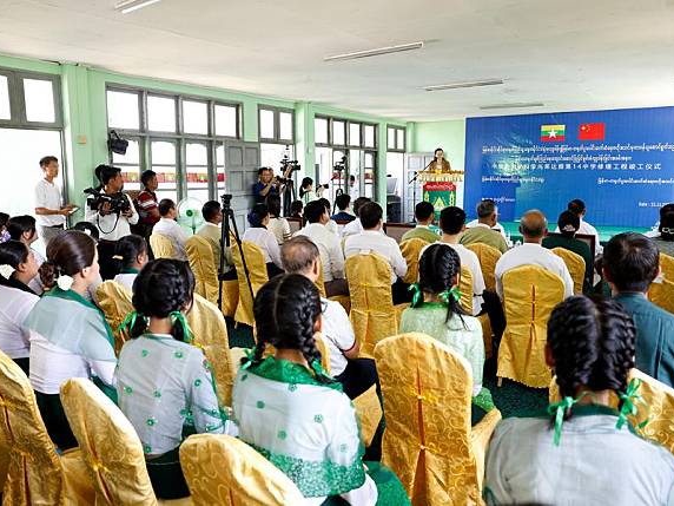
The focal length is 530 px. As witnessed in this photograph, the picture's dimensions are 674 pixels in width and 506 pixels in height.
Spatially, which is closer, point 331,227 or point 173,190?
point 331,227

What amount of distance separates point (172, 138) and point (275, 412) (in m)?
7.25

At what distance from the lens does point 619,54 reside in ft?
19.8

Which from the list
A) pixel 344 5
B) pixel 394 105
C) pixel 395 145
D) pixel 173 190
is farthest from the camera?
pixel 395 145

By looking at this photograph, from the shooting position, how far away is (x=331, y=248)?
14.9 feet

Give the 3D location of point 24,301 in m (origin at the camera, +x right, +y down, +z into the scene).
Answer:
(-1.44, 0.22, 2.43)

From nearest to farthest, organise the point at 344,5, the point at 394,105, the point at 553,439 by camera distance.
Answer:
the point at 553,439, the point at 344,5, the point at 394,105

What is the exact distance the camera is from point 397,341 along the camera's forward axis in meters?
1.79

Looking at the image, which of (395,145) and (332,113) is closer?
(332,113)

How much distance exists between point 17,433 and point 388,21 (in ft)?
13.4

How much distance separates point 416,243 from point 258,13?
228 cm

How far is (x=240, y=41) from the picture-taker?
17.5ft

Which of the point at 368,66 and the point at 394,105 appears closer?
the point at 368,66

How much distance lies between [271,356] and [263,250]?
347 centimetres

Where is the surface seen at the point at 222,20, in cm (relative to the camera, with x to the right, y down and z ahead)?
(-99, -199, 455)

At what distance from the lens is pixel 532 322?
11.1ft

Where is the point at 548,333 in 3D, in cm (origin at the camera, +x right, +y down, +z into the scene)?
(46, 17, 115)

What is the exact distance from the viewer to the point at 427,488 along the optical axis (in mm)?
1954

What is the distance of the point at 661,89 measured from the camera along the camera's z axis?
28.7ft

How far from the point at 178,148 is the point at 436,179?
5378mm

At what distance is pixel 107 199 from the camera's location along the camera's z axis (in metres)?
5.58

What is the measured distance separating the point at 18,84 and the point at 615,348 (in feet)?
22.2

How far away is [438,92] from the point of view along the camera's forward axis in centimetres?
896
